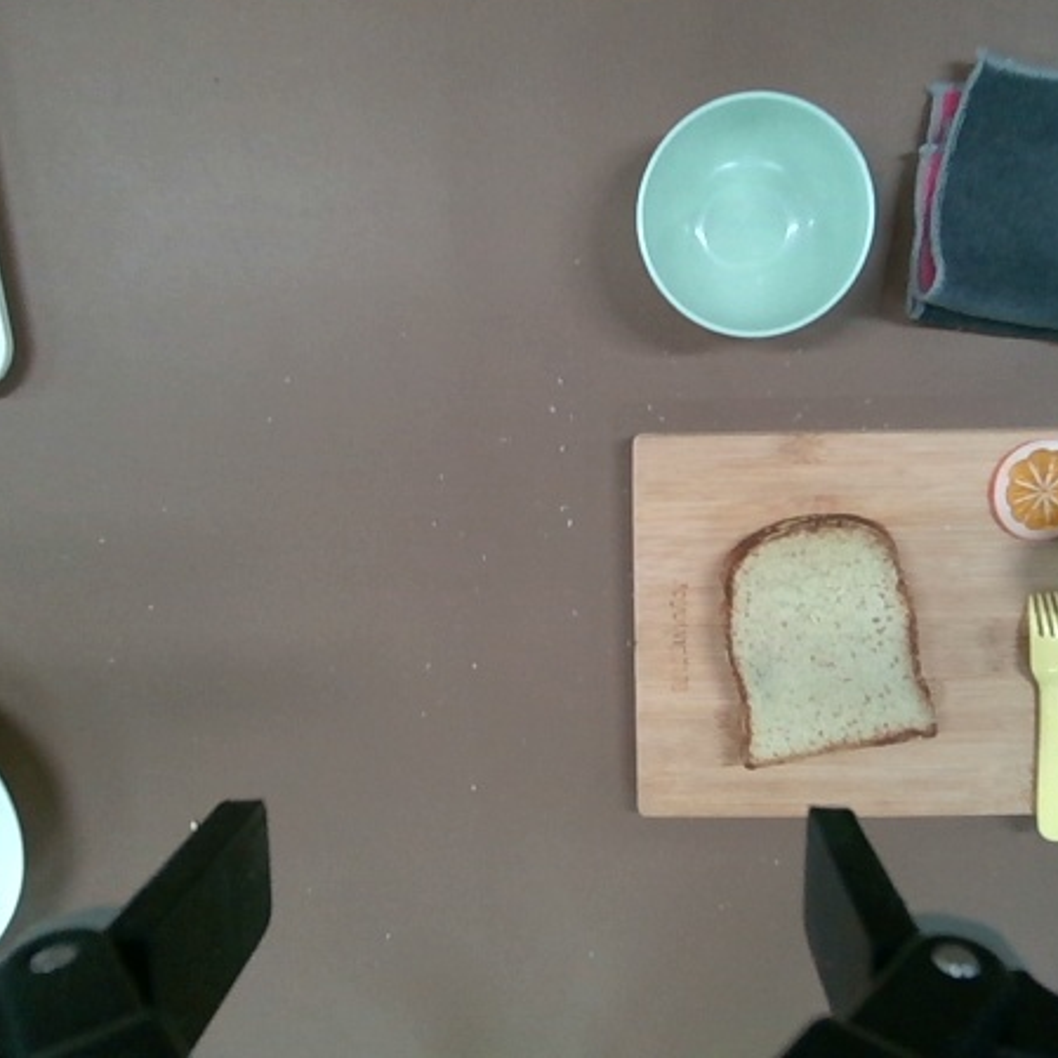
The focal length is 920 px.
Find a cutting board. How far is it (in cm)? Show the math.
Pixel: (708, 491)
Edges: (923, 432), (923, 814)
Size in pixels = 814 - 432 = 382 px
Physical size ≈ 23.7 cm
Distance from the camera = focal length × physical size / size in pixels = 920 × 23.7 / 382 = 57.1 cm
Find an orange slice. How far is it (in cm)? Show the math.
Pixel: (1042, 481)
Edges: (1041, 441), (1041, 538)
Size in pixels = 538 - 441 = 97 px
Physical size ≈ 5.6 cm
Distance from the camera = focal length × physical size / size in pixels = 920 × 5.6 / 97 = 53.1 cm
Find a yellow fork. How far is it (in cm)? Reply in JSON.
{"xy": [1054, 651], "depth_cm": 52.6}
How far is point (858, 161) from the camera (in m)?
0.447
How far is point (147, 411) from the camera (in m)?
0.544
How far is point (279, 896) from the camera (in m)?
0.602
